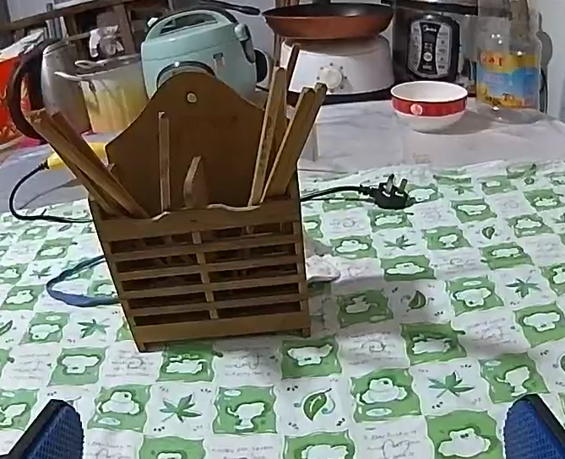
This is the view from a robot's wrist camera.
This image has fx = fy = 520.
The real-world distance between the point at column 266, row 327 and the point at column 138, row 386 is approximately 4.2 inches.
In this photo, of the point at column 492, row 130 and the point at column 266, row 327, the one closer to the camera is the point at column 266, row 327.
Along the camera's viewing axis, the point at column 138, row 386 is 14.2 inches out.
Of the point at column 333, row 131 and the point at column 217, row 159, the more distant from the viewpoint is the point at column 333, row 131.
